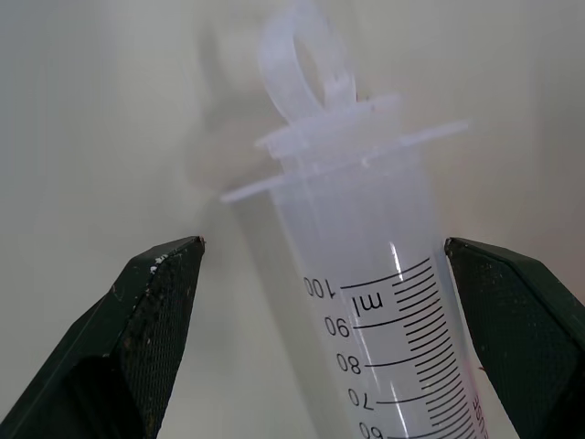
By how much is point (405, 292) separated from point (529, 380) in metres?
0.030

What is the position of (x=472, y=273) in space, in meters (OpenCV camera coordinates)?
(0.046, 0.013, 0.091)

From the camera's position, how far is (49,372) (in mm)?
55

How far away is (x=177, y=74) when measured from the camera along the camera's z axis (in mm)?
104

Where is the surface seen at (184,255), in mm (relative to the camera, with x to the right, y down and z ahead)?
(-26, 8, 85)

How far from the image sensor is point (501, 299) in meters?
0.077

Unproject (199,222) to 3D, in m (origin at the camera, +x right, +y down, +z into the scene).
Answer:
(-0.028, 0.000, 0.110)

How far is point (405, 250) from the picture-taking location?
88 millimetres

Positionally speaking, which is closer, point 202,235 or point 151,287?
point 151,287

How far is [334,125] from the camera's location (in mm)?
86

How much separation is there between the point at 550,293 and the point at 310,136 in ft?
0.192

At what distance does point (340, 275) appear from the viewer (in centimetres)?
8.9

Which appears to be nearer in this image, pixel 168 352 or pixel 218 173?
pixel 168 352

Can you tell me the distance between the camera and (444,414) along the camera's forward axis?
8.9 centimetres

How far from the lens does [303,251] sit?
0.091 m

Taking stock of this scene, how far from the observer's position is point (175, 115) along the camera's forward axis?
0.106 m

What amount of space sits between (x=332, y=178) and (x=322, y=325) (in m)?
0.038

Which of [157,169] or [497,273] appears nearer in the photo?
[497,273]

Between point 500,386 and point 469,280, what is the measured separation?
0.026m

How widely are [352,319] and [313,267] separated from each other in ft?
0.053

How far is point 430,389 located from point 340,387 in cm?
2.3
